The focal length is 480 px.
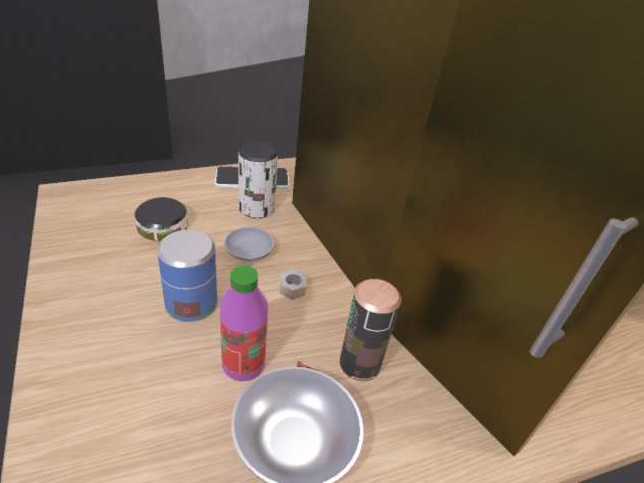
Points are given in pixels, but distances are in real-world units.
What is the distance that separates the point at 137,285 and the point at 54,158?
154.8 cm

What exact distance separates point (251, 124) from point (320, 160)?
181.7 cm

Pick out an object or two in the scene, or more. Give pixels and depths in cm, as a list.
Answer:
- bottle (244,326): 52.2 cm
- can (369,328): 54.3 cm

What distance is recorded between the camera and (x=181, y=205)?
0.794 m

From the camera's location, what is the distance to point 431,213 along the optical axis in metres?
0.539

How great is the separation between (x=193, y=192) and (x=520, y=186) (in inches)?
24.19

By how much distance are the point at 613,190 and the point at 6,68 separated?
1961 mm

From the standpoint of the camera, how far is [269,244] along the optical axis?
777mm

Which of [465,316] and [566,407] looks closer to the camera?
[465,316]

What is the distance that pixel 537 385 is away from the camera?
496mm

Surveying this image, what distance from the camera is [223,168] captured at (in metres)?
0.950

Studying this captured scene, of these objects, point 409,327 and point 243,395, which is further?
point 409,327

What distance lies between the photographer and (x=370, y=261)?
0.677 m

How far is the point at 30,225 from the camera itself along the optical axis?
5.458ft

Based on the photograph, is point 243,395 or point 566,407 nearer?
point 243,395

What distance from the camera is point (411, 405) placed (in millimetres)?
592

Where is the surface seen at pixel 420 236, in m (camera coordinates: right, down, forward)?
(0.113, -0.005, 0.564)

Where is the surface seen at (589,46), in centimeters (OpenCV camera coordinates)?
(19.2, -14.1, 36.1)
